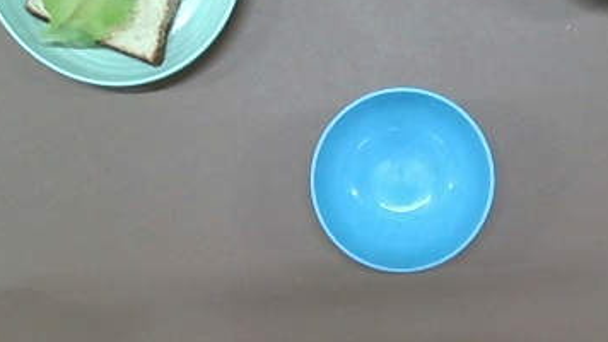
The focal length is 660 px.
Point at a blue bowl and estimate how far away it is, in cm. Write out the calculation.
Location: (402, 173)
Edge pixels: (311, 179), (494, 179)
Apparent size = 494 - 311 = 183 px
True size ≈ 13.7 cm
Depth = focal length × true size / apparent size = 660 × 13.7 / 183 = 49.4 cm
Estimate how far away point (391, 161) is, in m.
0.522
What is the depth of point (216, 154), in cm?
53.5
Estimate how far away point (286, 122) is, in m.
0.530
